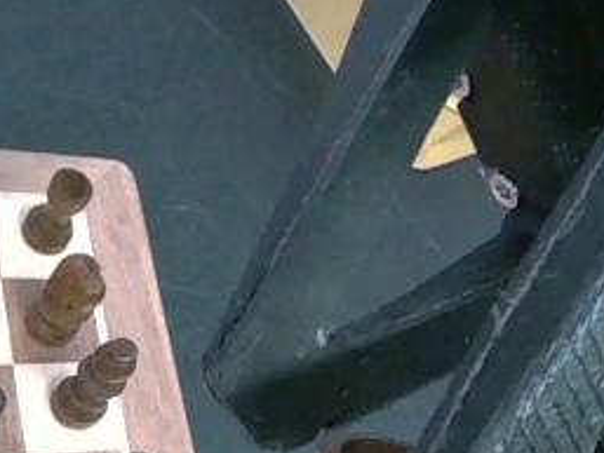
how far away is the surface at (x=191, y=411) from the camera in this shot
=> 33.6 centimeters.
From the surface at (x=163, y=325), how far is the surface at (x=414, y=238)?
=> 16.6 centimeters.
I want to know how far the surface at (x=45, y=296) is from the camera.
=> 28.5 centimeters.
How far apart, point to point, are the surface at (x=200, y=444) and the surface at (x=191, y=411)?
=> 1.3 centimeters.
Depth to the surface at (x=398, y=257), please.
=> 43.6 centimeters.
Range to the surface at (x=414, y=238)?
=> 44.9 centimeters.
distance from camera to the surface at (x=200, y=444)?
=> 33.0 centimeters.
